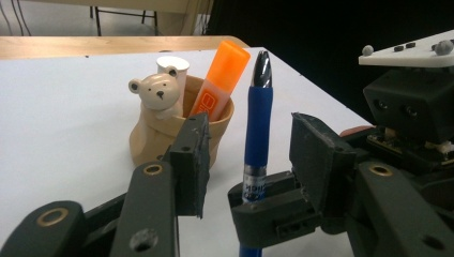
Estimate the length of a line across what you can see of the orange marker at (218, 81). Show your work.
True size ≈ 2.6 cm
Endpoints: (207, 76), (234, 89)
Apparent size = √((234 - 207)² + (89 - 76)²) = 30 px
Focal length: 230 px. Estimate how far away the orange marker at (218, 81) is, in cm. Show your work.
Distance = focal length × true size / apparent size = 230 × 2.6 / 30 = 19.9 cm
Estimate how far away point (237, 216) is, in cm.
11.5
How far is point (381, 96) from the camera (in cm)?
14.2
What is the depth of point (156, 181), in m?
0.066
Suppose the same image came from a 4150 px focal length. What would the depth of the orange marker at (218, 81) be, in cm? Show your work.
Distance = focal length × true size / apparent size = 4150 × 2.6 / 30 = 359.7 cm
